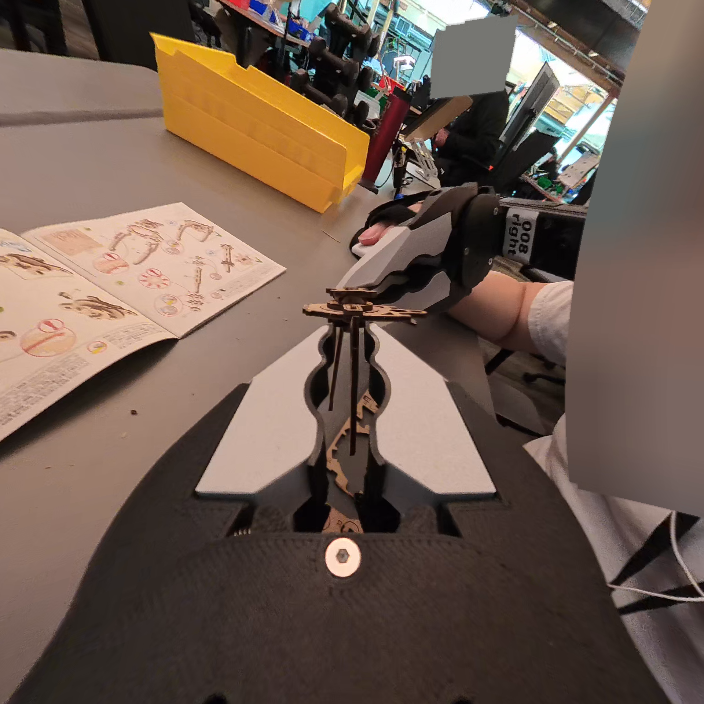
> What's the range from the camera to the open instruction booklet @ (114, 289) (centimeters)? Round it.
22
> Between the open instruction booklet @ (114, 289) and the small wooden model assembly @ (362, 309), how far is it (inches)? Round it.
8
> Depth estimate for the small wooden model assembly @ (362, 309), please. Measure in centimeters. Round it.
15
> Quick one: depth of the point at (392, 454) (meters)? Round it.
0.07
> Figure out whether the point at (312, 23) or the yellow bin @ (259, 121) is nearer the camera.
yellow bin @ (259, 121)
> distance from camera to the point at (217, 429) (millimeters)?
79
